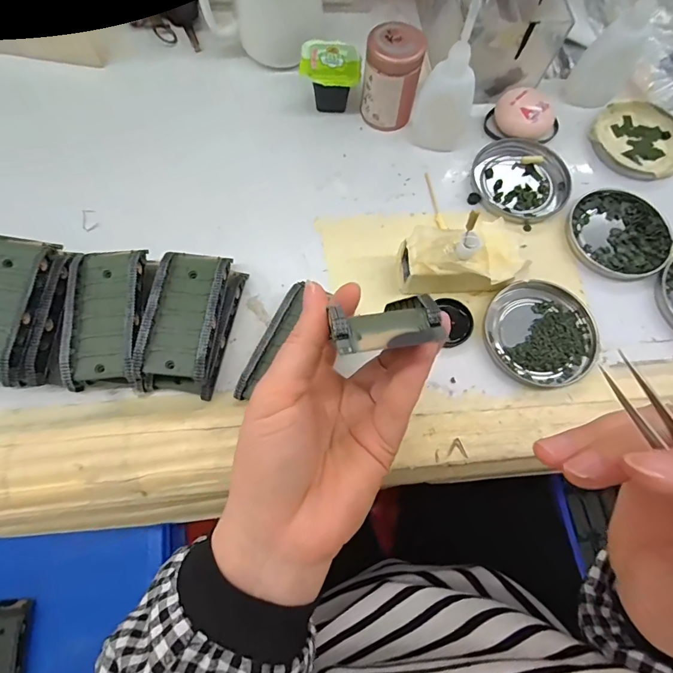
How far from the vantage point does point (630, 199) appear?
343 millimetres

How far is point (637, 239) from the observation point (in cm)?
33.6

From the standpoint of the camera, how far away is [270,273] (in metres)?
0.322

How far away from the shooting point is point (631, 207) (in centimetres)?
34.2

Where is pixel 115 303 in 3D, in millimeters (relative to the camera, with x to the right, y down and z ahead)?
(-147, -22, 280)

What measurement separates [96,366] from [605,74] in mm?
465

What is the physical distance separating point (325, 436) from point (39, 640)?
1.557 feet

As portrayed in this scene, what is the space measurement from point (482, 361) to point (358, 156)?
0.201 meters

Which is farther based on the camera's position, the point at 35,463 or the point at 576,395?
the point at 576,395

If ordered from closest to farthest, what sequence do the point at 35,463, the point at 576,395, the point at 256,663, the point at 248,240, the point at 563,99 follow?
1. the point at 256,663
2. the point at 35,463
3. the point at 576,395
4. the point at 248,240
5. the point at 563,99

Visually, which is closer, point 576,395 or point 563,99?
point 576,395

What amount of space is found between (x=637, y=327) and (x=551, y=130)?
0.613ft

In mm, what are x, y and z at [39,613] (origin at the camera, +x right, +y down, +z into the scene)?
(-321, 299, 454)

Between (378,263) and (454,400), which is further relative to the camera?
(378,263)

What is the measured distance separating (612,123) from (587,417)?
0.905 ft

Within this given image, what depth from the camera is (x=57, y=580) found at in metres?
0.472

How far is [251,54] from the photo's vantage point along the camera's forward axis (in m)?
0.386

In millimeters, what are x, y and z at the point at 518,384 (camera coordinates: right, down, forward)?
(128, 34, 296)

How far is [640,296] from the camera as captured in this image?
321 millimetres

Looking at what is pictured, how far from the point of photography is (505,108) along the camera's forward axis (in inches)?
14.11

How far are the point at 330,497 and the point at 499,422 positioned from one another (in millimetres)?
150

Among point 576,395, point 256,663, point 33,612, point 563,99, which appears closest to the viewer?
point 256,663

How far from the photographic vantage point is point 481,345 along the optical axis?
0.991 ft
